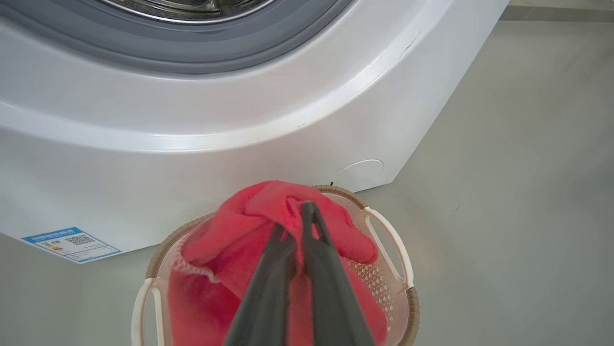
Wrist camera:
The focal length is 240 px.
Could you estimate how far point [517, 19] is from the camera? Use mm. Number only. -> 1040
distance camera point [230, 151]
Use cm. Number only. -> 26.5
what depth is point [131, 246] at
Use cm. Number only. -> 36.4
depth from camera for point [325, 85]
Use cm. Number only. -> 26.0
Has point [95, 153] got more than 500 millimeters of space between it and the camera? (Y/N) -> N
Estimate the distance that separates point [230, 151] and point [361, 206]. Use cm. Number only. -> 19.0
